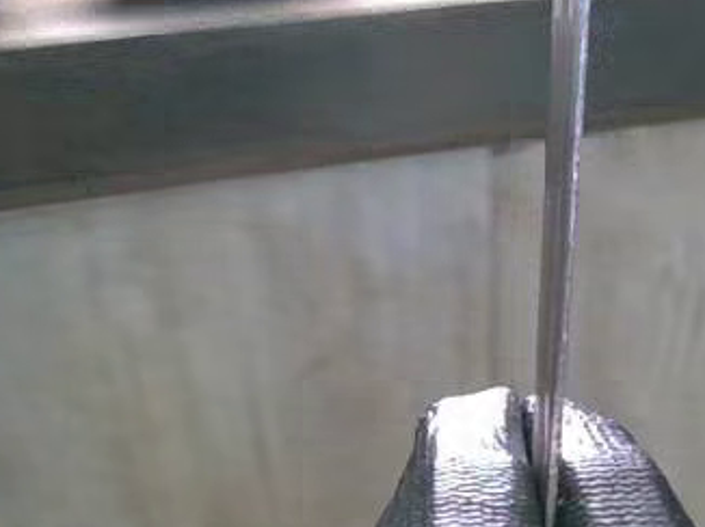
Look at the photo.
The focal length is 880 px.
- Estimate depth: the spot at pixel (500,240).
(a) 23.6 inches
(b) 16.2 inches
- a
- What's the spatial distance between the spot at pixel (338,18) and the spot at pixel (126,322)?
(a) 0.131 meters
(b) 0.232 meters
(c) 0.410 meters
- b
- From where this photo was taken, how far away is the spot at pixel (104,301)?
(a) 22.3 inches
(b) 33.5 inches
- a
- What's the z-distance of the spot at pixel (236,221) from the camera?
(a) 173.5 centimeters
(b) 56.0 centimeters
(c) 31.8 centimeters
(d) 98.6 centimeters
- b
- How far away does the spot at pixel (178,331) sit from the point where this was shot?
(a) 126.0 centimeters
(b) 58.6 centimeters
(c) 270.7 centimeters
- b
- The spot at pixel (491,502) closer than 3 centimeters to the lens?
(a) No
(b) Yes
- a
